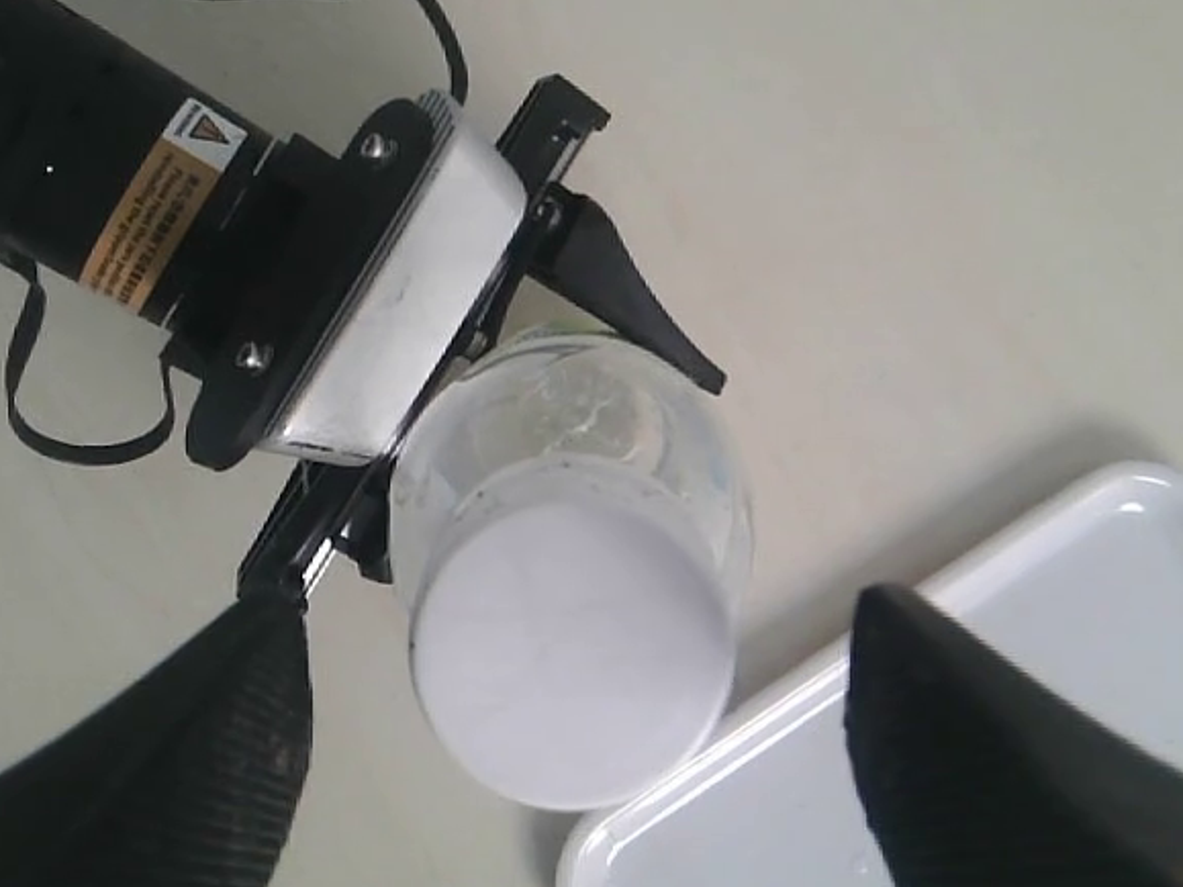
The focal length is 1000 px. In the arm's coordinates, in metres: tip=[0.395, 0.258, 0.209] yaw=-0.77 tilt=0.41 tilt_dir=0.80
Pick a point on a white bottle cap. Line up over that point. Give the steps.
White bottle cap: pixel (569, 652)
Going straight down, the gripper lands at: (584, 665)
Gap right in the image ≈ -0.003 m
Gap up in the image ≈ 0.003 m
Image right, in the arm's axes = (cos(yaw), sin(yaw)) = (cos(-0.77), sin(-0.77)) = (0.718, -0.696)
Image up, in the arm's axes = (-sin(yaw), cos(yaw)) = (0.696, 0.718)
Move = gap right * image right + gap up * image up = -0.003 * (0.718, -0.696) + 0.003 * (0.696, 0.718) = (0.000, 0.004) m
New position = tip + move = (0.395, 0.258) + (0.000, 0.004) = (0.395, 0.262) m
Distance to move = sqrt(0.000^2 + 0.004^2) = 0.004 m
Lined up already (within 0.02 m)? 0.004 < 0.02, so yes
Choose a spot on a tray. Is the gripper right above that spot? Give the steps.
Tray: pixel (779, 830)
Going straight down, the gripper lands at: (584, 665)
Gap right in the image ≈ 0.072 m
Gap up in the image ≈ -0.102 m
Image right, in the arm's axes = (cos(yaw), sin(yaw)) = (cos(-0.77), sin(-0.77)) = (0.718, -0.696)
Image up, in the arm's axes = (-sin(yaw), cos(yaw)) = (0.696, 0.718)
Move = gap right * image right + gap up * image up = 0.072 * (0.718, -0.696) + (-0.102) * (0.696, 0.718) = (-0.019, -0.123) m
New position = tip + move = (0.395, 0.258) + (-0.019, -0.123) = (0.376, 0.135) m
Distance to move = sqrt((-0.019)^2 + (-0.123)^2) = 0.124 m
Lined up (within 0.02 m)? 0.124 >= 0.02, so no
